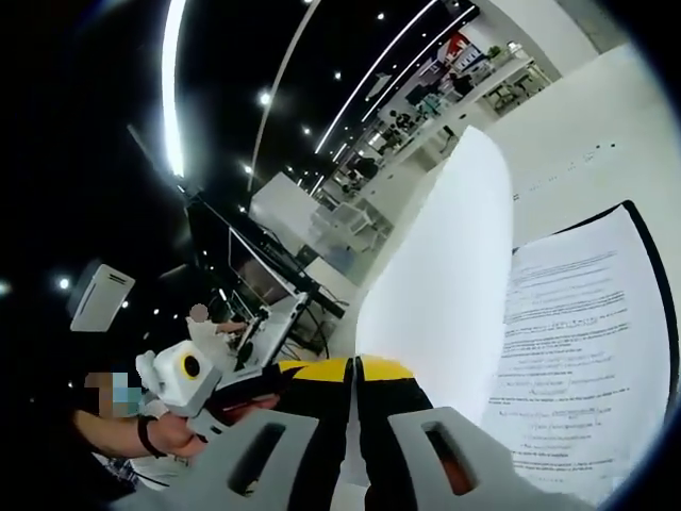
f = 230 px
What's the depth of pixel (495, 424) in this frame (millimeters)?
Roughly 120 mm.

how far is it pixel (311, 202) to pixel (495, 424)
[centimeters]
They're about 477.0 cm apart.

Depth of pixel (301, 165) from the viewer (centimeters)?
493.7 cm.

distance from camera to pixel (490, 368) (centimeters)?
It's about 16.6 cm away.

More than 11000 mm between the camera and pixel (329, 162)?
No

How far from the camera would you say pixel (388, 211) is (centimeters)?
Somewhere near 281.6 cm.

